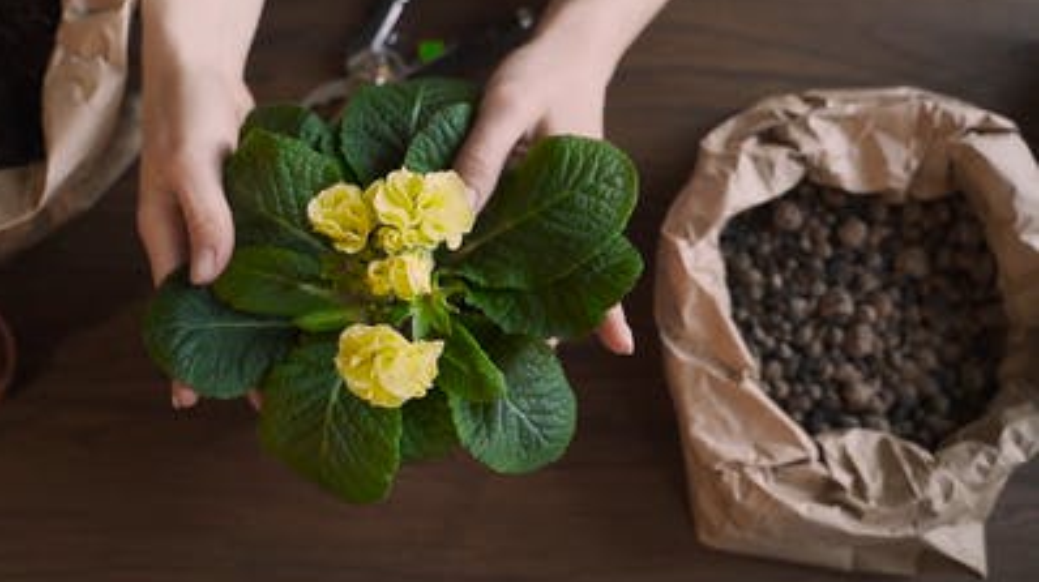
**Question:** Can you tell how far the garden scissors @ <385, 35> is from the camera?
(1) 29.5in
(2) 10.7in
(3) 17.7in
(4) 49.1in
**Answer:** 1

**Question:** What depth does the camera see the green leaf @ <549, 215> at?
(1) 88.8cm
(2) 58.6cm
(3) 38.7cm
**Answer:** 2

